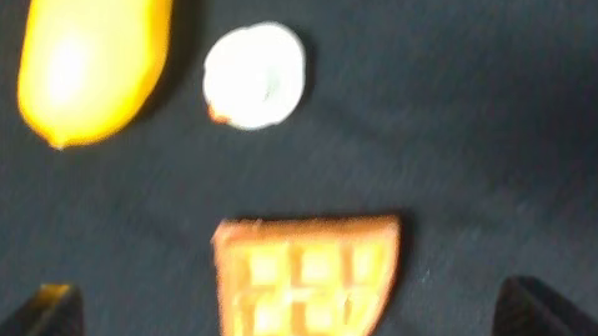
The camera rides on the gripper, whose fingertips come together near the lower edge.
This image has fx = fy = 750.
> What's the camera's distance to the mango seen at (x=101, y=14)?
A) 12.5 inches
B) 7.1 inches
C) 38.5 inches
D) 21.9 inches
A)
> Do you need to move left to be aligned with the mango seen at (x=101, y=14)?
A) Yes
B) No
A)
